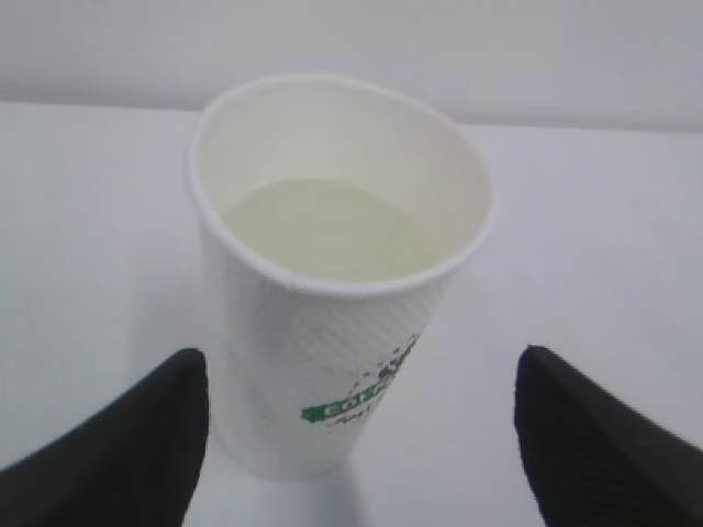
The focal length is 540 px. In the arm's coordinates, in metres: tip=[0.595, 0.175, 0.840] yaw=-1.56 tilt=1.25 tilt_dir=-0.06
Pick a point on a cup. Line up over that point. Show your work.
Cup: at (331, 298)
Where the gripper would land: (361, 387)
Gap right in the image: about -0.012 m
Gap up in the image: about 0.001 m
Image right, in the arm's axes = (cos(yaw), sin(yaw)) = (cos(-1.56), sin(-1.56)) = (0.011, -1.000)
Image up, in the arm's axes = (-sin(yaw), cos(yaw)) = (1.000, 0.011)
Move = gap right * image right + gap up * image up = -0.012 * (0.011, -1.000) + 0.001 * (1.000, 0.011) = (0.001, 0.012) m
Target = tip + move = (0.595, 0.175) + (0.001, 0.012) = (0.596, 0.187) m
Distance to move = sqrt(0.001^2 + 0.012^2) = 0.012 m
Lined up already (within 0.02 m)? 0.012 < 0.02, so yes
